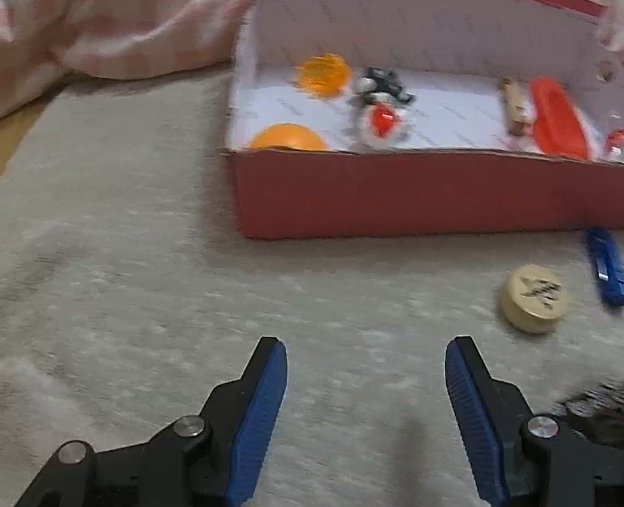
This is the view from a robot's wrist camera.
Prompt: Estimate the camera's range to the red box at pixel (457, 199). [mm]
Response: 172 mm

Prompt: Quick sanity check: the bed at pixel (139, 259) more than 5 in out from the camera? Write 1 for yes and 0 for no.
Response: 1

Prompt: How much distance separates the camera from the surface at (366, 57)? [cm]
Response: 28 cm

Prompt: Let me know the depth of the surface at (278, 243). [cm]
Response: 18 cm

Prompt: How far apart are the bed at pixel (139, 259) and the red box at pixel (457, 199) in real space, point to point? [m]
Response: 0.14 m

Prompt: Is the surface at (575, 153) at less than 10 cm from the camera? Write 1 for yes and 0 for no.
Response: 0

